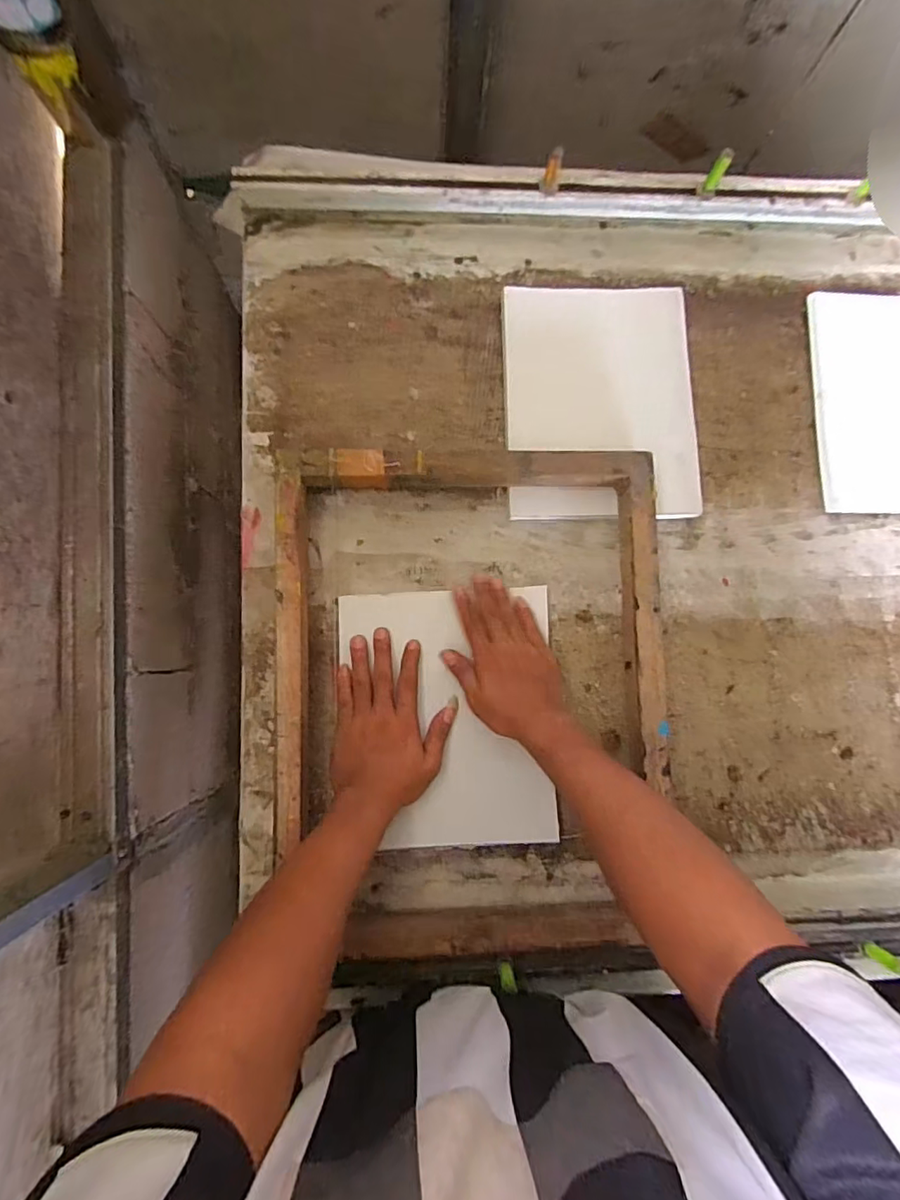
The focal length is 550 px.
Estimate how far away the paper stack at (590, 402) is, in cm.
64.3
